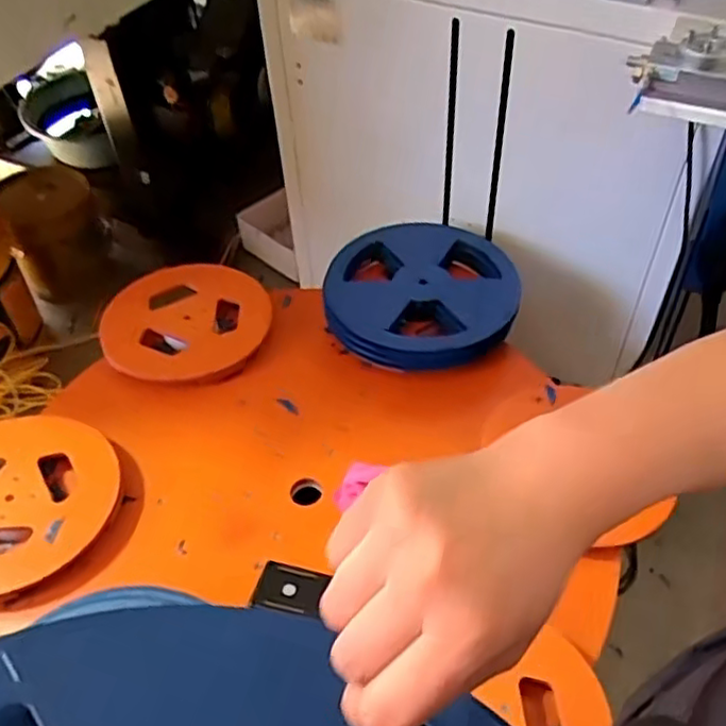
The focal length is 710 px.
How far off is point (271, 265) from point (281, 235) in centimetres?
10.7

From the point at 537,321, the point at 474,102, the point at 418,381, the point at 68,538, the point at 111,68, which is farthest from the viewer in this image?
the point at 111,68

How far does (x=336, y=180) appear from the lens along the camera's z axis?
141.9 centimetres

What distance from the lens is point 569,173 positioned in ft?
4.442

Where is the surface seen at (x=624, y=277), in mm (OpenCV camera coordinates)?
(626, -203, 1651)

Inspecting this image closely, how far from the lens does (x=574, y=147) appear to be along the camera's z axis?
1.276m

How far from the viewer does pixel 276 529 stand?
3.115 ft

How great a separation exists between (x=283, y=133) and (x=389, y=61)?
301 millimetres

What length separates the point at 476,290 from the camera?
3.707 feet

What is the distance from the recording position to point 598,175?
134.5 centimetres

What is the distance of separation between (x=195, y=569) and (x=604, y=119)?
0.947 m

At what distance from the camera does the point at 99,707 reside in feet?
0.886

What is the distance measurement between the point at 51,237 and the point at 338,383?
0.998 metres

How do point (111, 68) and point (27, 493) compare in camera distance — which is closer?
point (27, 493)

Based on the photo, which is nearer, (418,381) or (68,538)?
(68,538)

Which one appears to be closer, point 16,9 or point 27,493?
point 27,493

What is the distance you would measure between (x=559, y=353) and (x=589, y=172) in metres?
0.353

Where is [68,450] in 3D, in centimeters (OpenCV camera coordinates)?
(-40.1, 12.0, 100.0)

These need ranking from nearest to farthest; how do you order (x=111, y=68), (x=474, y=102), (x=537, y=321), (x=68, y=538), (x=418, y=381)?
(x=68, y=538) < (x=418, y=381) < (x=474, y=102) < (x=537, y=321) < (x=111, y=68)

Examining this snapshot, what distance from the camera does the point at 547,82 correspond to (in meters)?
1.099

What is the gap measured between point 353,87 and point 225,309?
1.458ft

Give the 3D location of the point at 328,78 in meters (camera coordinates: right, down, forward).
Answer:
(-0.056, -0.488, 1.231)

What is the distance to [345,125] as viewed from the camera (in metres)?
1.320
